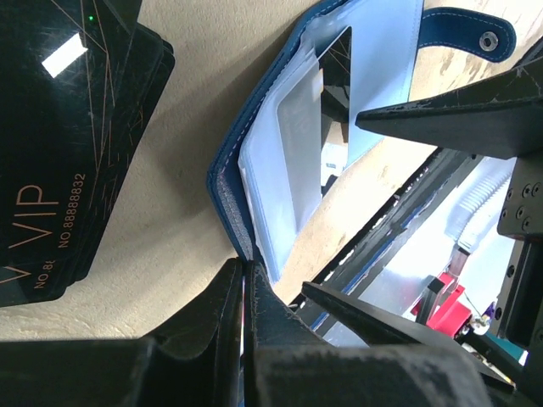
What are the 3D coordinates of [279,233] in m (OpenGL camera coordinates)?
(0.003, -0.013, -0.159)

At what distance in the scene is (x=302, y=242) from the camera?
0.25 meters

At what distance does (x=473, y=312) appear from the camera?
1008mm

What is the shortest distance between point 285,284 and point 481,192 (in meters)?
0.49

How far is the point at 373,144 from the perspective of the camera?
0.713ft

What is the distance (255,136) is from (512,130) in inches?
4.03

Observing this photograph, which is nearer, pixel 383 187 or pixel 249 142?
pixel 249 142

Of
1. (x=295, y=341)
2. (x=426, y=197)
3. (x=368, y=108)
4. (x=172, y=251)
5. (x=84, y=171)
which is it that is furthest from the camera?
(x=426, y=197)

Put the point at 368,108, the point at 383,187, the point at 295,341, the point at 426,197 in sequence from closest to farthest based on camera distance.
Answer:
1. the point at 295,341
2. the point at 368,108
3. the point at 383,187
4. the point at 426,197

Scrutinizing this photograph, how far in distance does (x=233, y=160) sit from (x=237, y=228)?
25 millimetres

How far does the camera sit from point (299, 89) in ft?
0.44

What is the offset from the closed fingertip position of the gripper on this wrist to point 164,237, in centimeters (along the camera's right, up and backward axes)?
(-3.4, 1.1, -0.4)

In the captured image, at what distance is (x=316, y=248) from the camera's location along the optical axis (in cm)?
27.4

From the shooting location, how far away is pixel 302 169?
0.531 ft

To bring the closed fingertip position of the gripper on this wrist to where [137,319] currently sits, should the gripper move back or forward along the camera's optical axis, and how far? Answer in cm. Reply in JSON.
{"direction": "forward", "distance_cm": 2.0}

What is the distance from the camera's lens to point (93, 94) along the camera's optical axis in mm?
89

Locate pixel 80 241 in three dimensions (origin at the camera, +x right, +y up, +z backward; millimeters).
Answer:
(-59, -12, -110)

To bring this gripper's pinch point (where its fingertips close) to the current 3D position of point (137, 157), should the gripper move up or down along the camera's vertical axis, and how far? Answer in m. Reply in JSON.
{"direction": "up", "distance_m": 0.041}

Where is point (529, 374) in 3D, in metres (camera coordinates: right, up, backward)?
(0.086, -0.057, -0.122)

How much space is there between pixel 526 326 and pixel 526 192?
0.189 feet

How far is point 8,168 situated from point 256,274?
0.07 meters

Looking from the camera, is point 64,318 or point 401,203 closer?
point 64,318

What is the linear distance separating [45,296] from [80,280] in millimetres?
20

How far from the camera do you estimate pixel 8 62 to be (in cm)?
7.3

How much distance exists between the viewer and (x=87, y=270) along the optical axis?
0.425 feet

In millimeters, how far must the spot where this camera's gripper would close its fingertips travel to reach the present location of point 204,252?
36

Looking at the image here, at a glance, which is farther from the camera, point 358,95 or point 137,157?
point 358,95
